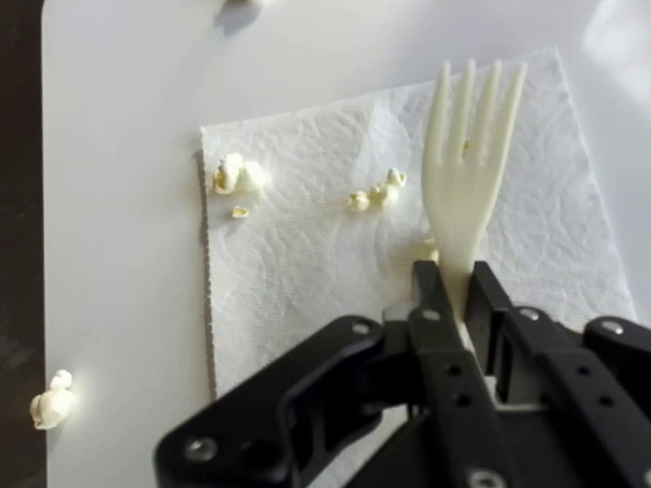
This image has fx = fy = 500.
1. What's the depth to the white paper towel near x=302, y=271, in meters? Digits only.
0.233
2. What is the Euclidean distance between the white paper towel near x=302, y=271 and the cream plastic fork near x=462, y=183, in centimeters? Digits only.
9.2
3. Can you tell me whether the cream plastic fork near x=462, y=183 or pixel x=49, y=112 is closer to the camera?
cream plastic fork near x=462, y=183
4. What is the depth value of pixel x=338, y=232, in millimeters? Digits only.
234
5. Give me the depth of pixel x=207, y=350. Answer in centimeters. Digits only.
23.4
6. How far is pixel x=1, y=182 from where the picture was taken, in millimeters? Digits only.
1237
